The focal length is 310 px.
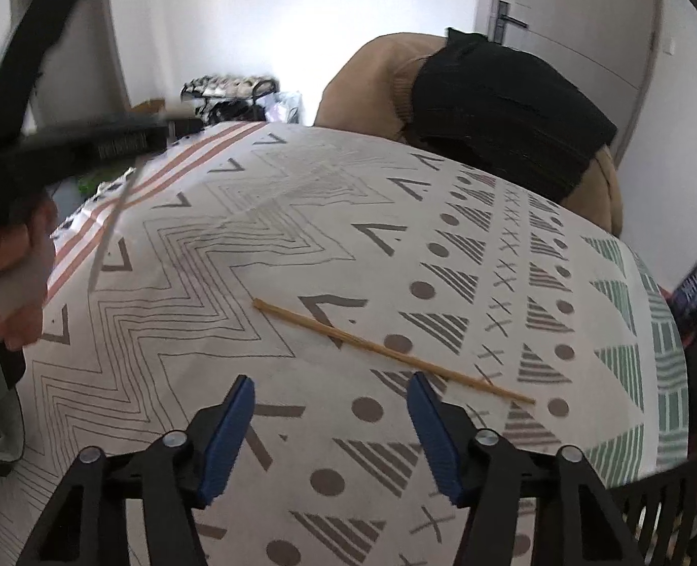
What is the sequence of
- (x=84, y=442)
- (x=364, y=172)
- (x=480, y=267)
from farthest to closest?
(x=364, y=172) → (x=480, y=267) → (x=84, y=442)

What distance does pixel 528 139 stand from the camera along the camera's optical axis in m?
0.340

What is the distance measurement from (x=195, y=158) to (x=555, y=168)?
0.479m

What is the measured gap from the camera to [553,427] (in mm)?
155

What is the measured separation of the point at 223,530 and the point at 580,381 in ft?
0.821

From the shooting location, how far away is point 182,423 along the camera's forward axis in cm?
14.8

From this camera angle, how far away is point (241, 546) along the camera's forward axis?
10.9cm

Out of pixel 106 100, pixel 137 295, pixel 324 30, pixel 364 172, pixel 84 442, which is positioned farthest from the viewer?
pixel 106 100

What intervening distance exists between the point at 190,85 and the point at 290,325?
1995 millimetres

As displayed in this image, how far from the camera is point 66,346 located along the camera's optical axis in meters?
0.166

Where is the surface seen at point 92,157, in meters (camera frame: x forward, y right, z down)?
(0.085, -0.100, -0.052)

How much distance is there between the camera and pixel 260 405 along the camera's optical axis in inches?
6.36

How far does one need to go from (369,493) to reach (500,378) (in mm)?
108

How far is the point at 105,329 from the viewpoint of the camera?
7.09 inches

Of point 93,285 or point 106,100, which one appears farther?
point 106,100

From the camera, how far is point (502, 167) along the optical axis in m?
0.372

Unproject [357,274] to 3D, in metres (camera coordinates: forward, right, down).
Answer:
(0.222, 0.007, -0.006)

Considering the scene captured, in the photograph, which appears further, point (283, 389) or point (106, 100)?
point (106, 100)

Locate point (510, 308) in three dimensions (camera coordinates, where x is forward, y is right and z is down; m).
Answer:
(0.215, 0.124, 0.018)

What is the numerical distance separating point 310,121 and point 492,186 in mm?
1626

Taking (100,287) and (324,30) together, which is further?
(324,30)

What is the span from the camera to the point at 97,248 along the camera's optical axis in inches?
9.01

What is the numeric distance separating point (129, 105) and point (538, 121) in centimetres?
280.9
